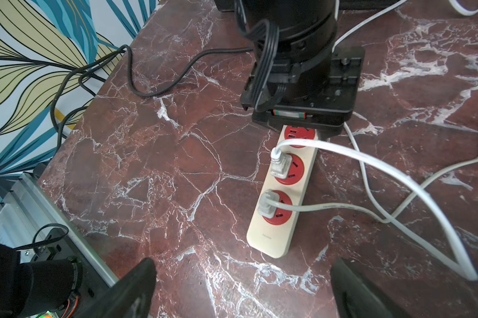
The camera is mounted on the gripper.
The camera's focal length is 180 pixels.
- Looking at the gripper, is the power strip at (269,233) off to its left or its right?
- Right.
- How distant is the grey-white plug at (280,159) from the gripper fingertips? Round it.
- It's 5in.
- Along the approach direction, how far must the gripper still advance to reach the power strip at (269,233)? Round it.
- Looks like 4in.
